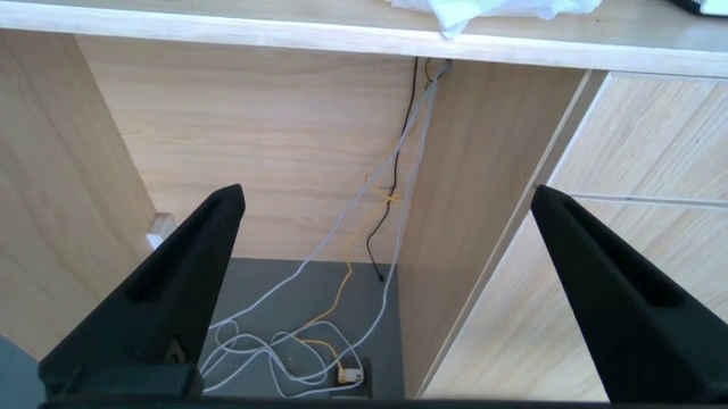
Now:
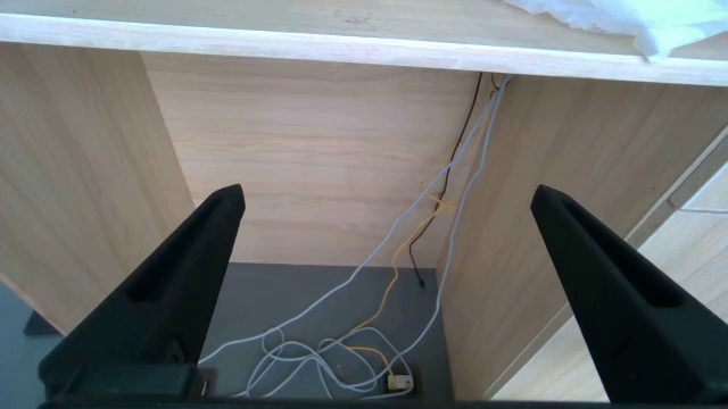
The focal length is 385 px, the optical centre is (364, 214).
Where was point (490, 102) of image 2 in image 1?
[426, 95]
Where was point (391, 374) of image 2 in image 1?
[341, 367]
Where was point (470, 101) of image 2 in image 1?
[409, 95]
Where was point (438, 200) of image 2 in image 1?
[385, 194]
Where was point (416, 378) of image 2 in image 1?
[367, 372]
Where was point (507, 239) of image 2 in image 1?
[438, 231]
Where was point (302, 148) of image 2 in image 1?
[249, 141]
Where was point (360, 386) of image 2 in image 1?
[308, 379]
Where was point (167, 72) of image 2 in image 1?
[107, 63]
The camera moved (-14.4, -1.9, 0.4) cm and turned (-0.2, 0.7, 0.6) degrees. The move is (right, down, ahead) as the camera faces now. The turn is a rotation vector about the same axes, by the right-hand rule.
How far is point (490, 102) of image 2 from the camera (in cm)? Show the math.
Same point in image 1: (426, 95)
Lens distortion: small
Corrected for the turn = (426, 95) rotated by (0.2, -0.7, -0.6) degrees = (420, 93)
Disparity in x = 420 − 490 = -70 px
Pixels from centre = 420 − 364 = 56 px
Depth = (focal length × move right − pixels from centre × move ahead) / disparity = (385 × (-14.4) − 56 × 0.4) / (-70) = (-5544 − 22.4) / (-70) = -5566.4 / (-70) = 79.5 cm
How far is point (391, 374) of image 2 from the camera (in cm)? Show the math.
Same point in image 1: (341, 367)
Lens distortion: small
Corrected for the turn = (341, 367) rotated by (0.2, -0.7, -0.6) degrees = (338, 366)
Disparity in x = 338 − 391 = -53 px
Pixels from centre = 338 − 364 = -26 px
Depth = (focal length × move right − pixels from centre × move ahead) / disparity = (385 × (-14.4) − (-26) × 0.4) / (-53) = (-5544 − (-10.4)) / (-53) = -5533.6 / (-53) = 104.4 cm
